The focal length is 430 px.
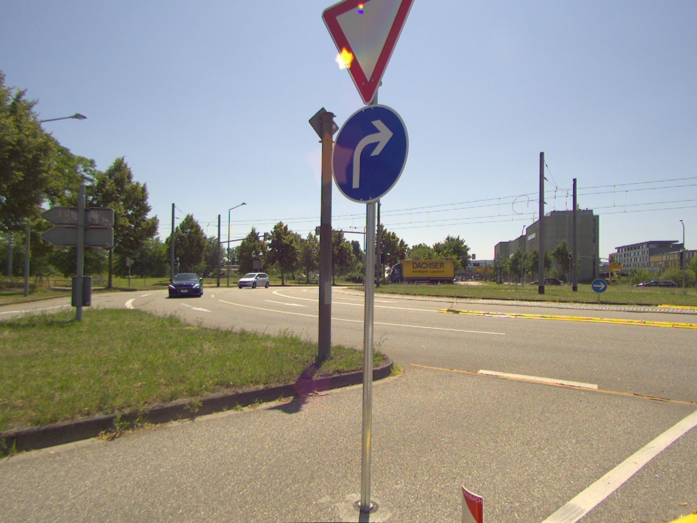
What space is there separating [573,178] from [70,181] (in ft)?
136

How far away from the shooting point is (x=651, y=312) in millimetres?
14807

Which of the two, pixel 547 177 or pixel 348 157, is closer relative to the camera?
pixel 348 157

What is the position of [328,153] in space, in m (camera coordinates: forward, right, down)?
(2.77, -0.13, -0.67)

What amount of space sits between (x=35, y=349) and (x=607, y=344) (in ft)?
34.3

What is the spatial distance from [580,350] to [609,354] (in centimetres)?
47

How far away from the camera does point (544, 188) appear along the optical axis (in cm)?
2763

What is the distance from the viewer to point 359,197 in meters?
2.79

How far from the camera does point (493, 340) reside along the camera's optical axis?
9150 millimetres

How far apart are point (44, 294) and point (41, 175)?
691 centimetres

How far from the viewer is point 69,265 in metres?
78.0

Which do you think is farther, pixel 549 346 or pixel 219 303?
pixel 219 303

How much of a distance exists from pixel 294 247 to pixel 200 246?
13.5 m

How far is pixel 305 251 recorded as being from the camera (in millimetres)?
77062

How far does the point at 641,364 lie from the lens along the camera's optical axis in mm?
7013

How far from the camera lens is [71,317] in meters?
11.0

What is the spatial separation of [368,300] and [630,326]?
10.4 metres

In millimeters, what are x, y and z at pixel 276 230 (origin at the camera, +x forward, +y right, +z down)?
(64186, -10882, -4485)

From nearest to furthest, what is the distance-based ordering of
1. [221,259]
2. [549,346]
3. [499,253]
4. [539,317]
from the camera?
[549,346] → [539,317] → [221,259] → [499,253]

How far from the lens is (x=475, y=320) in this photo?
12475 mm

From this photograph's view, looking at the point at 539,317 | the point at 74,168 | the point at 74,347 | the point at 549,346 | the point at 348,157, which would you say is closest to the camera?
the point at 348,157

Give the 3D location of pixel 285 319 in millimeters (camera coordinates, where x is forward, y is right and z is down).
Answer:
(12770, -1884, 1665)

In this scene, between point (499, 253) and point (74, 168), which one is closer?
point (74, 168)
